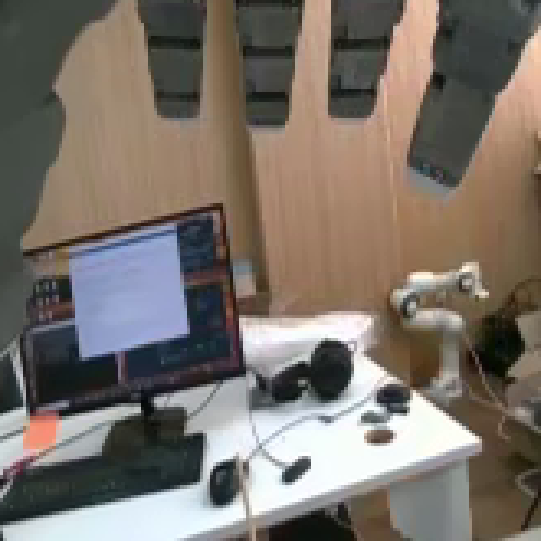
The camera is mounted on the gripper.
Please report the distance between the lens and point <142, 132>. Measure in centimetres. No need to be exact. 270 centimetres
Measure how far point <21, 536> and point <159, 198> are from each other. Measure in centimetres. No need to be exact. 208 centimetres
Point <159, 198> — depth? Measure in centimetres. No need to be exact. 275 centimetres
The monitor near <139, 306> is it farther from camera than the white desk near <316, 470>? Yep
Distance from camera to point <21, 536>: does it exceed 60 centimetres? Yep
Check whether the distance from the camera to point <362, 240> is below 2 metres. Nope
